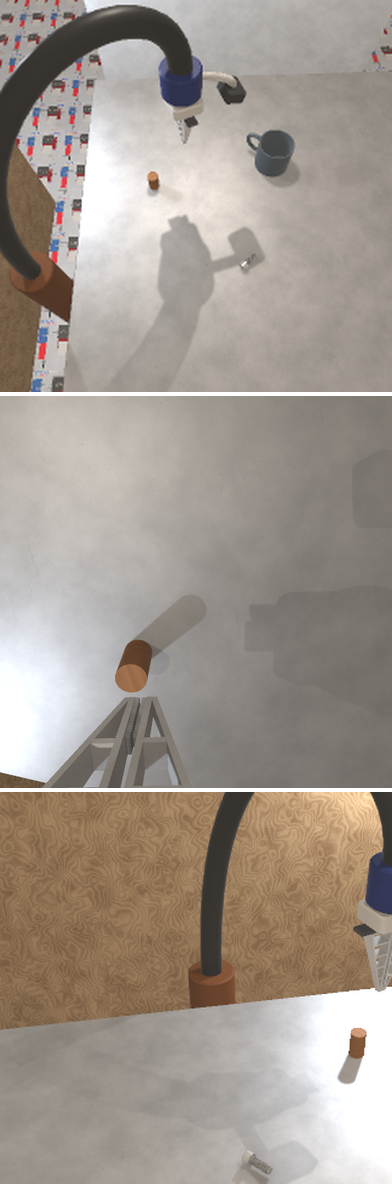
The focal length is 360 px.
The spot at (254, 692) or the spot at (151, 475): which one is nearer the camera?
The spot at (151, 475).
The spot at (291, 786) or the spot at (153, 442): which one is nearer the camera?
The spot at (153, 442).
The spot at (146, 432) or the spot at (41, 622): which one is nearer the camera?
The spot at (146, 432).
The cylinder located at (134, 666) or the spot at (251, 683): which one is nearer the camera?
The cylinder located at (134, 666).
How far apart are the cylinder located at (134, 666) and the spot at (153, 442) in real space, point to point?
17.2 cm.
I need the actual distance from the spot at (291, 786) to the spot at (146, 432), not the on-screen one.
36.5 cm.
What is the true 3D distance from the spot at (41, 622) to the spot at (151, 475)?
15.7 cm.
